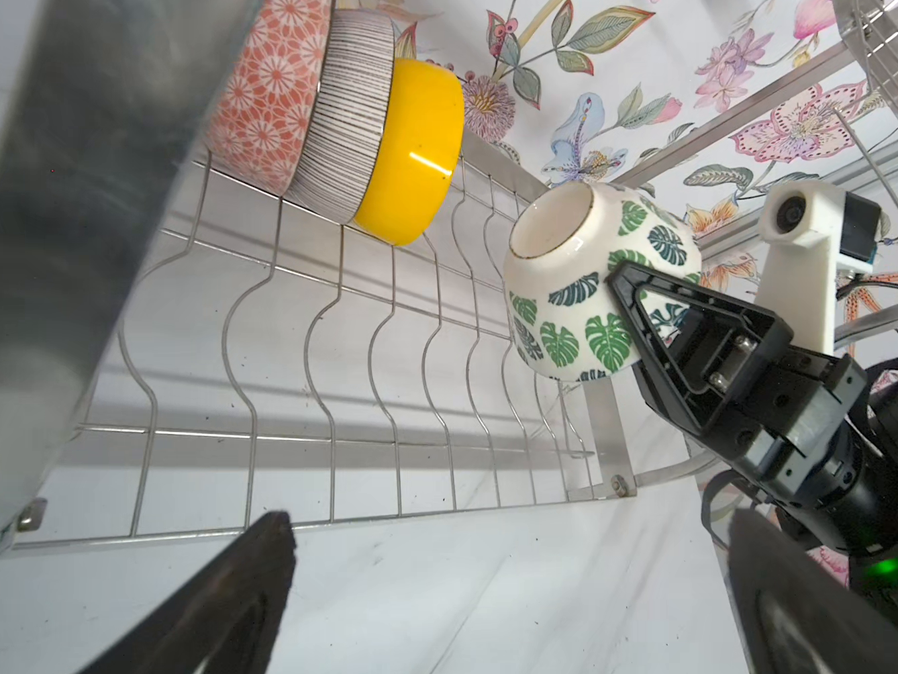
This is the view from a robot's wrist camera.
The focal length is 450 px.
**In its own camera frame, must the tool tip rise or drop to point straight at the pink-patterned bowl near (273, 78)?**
Up

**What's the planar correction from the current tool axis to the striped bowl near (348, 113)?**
78 mm to the left, 58 mm up

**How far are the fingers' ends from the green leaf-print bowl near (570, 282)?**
133 mm

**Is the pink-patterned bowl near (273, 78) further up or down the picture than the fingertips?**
Up

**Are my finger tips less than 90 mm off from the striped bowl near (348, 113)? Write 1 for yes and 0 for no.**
0

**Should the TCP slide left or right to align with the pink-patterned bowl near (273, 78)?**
Left

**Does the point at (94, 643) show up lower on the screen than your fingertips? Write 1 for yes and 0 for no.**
1

